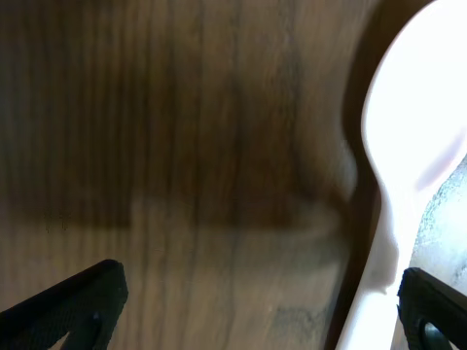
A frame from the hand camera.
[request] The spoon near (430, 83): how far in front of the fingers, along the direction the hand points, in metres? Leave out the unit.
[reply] 0.023
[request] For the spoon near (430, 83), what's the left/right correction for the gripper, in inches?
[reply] 2.0 to the right
